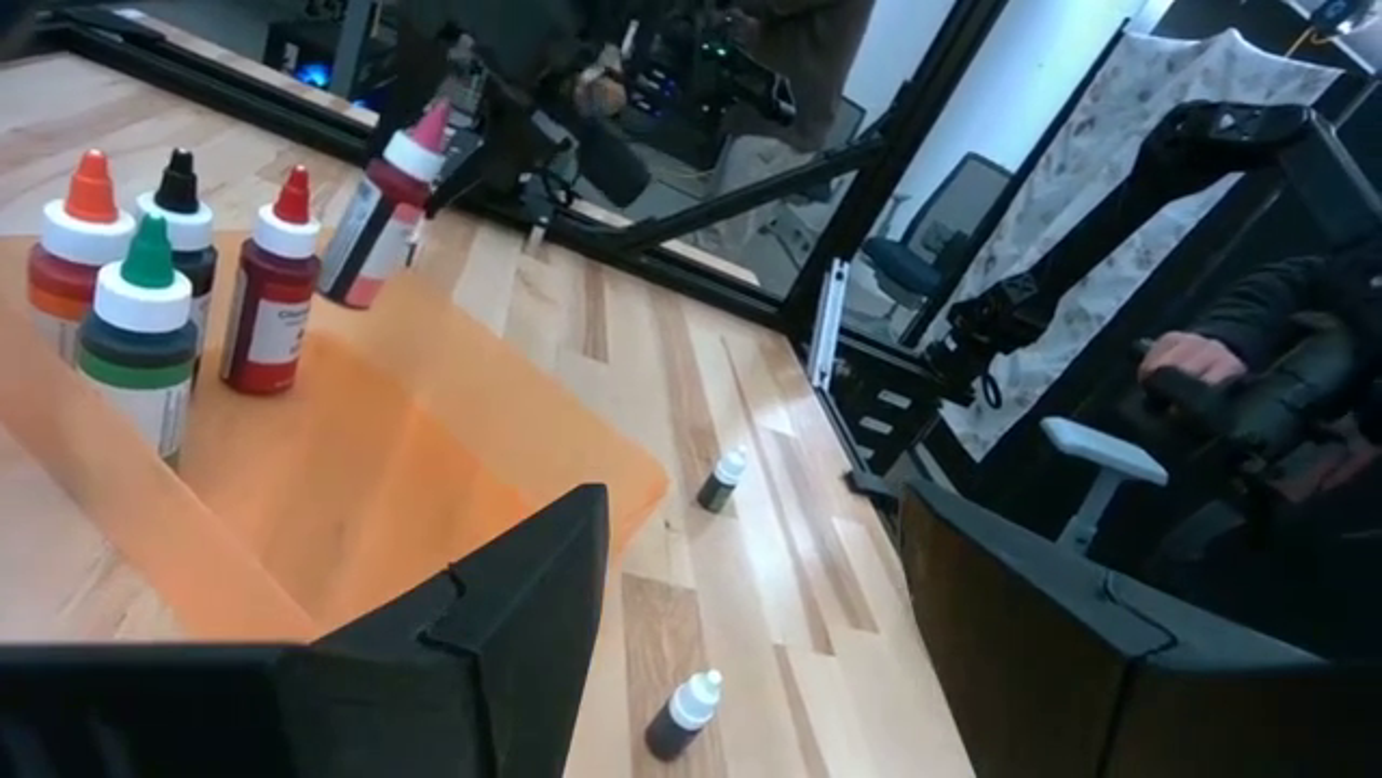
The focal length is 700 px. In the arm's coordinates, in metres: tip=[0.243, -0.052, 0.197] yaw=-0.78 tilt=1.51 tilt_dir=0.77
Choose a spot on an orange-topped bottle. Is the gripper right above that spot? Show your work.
Orange-topped bottle: pixel (89, 227)
Spot straight below the gripper: below the image
Offset right in the image ≈ -0.224 m
Offset up in the image ≈ 0.172 m
Image right, in the arm's axes = (cos(yaw), sin(yaw)) = (cos(-0.78), sin(-0.78)) = (0.711, -0.703)
Image up, in the arm's axes = (-sin(yaw), cos(yaw)) = (0.703, 0.711)
Move = offset right × image right + offset up × image up = -0.224 × (0.711, -0.703) + 0.172 × (0.703, 0.711) = (-0.038, 0.280) m
Target = tip + move = (0.243, -0.052) + (-0.038, 0.280) = (0.205, 0.228) m
Distance to move = √((-0.038)² + 0.280²) = 0.283 m
Lined up (within 0.02 m)? 0.283 ≥ 0.02, so no
